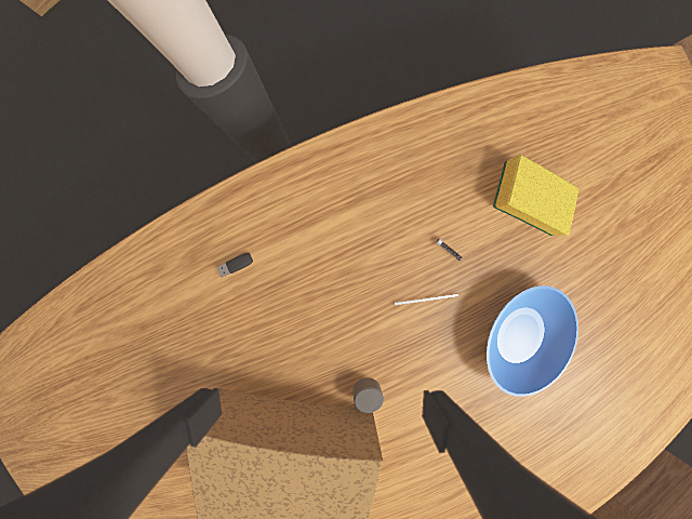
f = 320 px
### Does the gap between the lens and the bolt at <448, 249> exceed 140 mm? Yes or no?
yes

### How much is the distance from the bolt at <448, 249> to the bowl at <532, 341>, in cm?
16.3 cm

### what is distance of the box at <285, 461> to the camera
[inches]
9.5 in

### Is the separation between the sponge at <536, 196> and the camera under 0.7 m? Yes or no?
yes

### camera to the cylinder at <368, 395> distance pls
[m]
0.314 m

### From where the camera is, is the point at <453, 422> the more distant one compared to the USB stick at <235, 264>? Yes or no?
no

